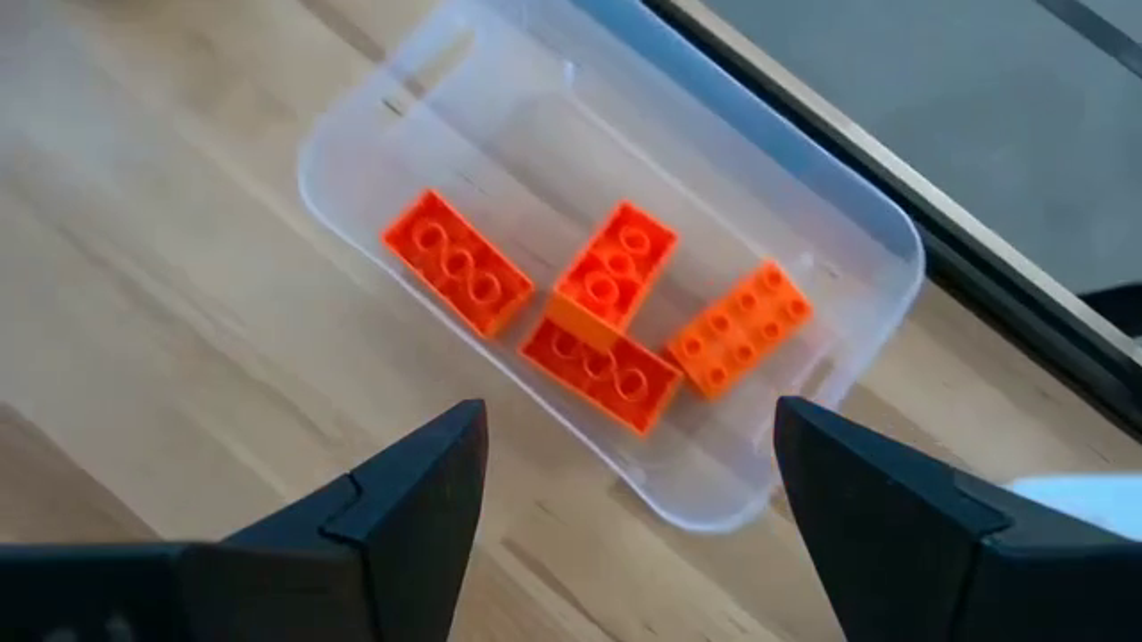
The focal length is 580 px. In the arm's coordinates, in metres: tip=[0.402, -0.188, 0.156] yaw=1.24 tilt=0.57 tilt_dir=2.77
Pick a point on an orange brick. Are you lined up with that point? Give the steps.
Orange brick: pixel (620, 377)
Going straight down, the gripper lands at: (593, 435)
Offset right in the picture ≈ 0.011 m
Offset up in the picture ≈ 0.025 m
Picture right, in the arm's axes = (cos(yaw), sin(yaw)) = (cos(1.24), sin(1.24)) = (0.325, 0.946)
Picture up, in the arm's axes = (-sin(yaw), cos(yaw)) = (-0.946, 0.325)
Move = offset right × picture right + offset up × picture up = 0.011 × (0.325, 0.946) + 0.025 × (-0.946, 0.325) = (-0.020, 0.019) m
Goal = tip + move = (0.402, -0.188) + (-0.020, 0.019) = (0.382, -0.169) m
Length of the move = √((-0.020)² + 0.019²) = 0.028 m
Lined up (within 0.02 m)? 0.028 ≥ 0.02, so no
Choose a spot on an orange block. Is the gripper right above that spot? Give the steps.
Orange block: pixel (434, 239)
Going straight down, the gripper lands at: (593, 435)
Offset right in the picture ≈ -0.072 m
Offset up in the picture ≈ 0.085 m
Picture right, in the arm's axes = (cos(yaw), sin(yaw)) = (cos(1.24), sin(1.24)) = (0.325, 0.946)
Picture up, in the arm's axes = (-sin(yaw), cos(yaw)) = (-0.946, 0.325)
Move = offset right × picture right + offset up × picture up = -0.072 × (0.325, 0.946) + 0.085 × (-0.946, 0.325) = (-0.104, -0.040) m
Goal = tip + move = (0.402, -0.188) + (-0.104, -0.040) = (0.298, -0.228) m
Length of the move = √((-0.104)² + (-0.040)²) = 0.111 m
Lined up (within 0.02 m)? 0.111 ≥ 0.02, so no
